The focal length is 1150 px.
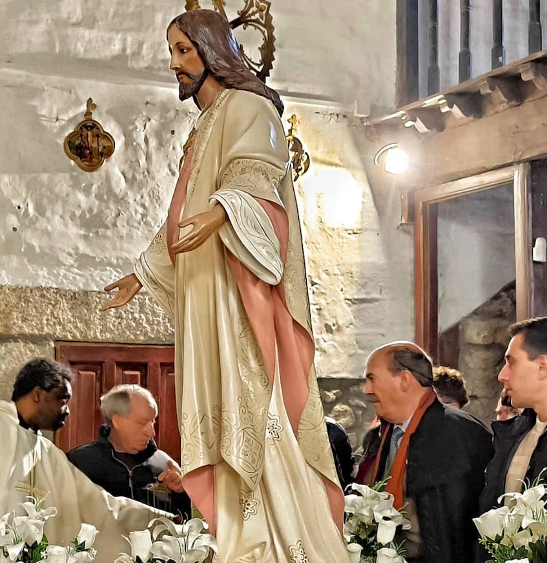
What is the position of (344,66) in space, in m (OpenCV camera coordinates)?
(0.48, -1.44, 7.75)

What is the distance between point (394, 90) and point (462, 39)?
70cm

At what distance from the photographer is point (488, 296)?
25.9 feet

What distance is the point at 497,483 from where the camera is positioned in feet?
12.6

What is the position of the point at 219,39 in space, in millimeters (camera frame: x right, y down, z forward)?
(-152, -683, 3295)

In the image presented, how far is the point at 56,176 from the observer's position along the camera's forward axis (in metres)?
6.77

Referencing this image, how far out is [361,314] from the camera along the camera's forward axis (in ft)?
25.2

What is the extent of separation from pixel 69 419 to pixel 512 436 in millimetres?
3443

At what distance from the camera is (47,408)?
15.9ft

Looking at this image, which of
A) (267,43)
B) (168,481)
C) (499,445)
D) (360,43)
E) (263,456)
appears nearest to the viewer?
(263,456)

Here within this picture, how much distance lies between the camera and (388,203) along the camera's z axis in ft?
25.8

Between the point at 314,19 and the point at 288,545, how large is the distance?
5.34 m

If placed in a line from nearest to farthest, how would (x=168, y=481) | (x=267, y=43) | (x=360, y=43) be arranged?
(x=168, y=481) < (x=267, y=43) < (x=360, y=43)

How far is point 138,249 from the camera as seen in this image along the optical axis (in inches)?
273

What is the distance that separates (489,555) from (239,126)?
172 cm

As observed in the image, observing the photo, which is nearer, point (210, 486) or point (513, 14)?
point (210, 486)

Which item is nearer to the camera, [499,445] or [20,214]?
[499,445]

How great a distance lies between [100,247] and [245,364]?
12.9ft

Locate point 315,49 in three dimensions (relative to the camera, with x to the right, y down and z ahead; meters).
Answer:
(0.28, -1.53, 7.68)

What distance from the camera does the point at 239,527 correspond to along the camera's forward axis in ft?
9.73

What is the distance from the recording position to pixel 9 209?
661 cm

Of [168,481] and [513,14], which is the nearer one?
[168,481]

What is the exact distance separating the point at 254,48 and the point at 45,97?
1432 millimetres
